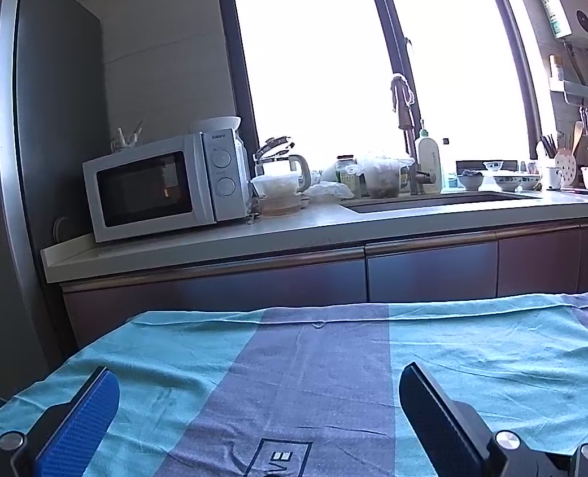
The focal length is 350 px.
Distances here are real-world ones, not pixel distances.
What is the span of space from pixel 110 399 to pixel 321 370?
260 mm

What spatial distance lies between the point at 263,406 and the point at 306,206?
88.8cm

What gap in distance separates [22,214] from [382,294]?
0.86 m

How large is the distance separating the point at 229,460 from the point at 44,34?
1.16 m

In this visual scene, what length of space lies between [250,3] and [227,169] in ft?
3.05

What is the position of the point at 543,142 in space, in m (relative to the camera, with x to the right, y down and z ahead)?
(1.188, -0.482, 1.289)

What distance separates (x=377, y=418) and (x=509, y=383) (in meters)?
0.13

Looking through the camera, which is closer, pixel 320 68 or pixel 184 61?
pixel 184 61

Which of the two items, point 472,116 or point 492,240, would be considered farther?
point 472,116

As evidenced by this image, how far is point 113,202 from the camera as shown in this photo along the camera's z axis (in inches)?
34.74

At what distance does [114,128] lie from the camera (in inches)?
46.31

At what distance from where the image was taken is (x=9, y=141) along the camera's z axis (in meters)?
0.59

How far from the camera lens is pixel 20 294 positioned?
0.60m

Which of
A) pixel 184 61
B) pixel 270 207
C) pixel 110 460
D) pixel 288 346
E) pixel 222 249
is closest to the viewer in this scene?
pixel 110 460

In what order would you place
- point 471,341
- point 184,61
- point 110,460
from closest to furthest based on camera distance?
point 110,460 → point 471,341 → point 184,61

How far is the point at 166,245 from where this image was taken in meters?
0.73

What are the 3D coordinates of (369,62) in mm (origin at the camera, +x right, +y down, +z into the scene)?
(331, -748, 1318)

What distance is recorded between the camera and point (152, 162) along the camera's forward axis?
85.9cm

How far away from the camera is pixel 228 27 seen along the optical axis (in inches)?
47.80

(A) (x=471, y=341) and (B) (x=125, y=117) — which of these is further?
(B) (x=125, y=117)

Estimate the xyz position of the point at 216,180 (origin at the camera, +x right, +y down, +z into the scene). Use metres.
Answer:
(-0.200, -0.152, 0.881)

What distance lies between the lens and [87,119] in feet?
3.27

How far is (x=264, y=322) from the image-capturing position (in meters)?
0.45
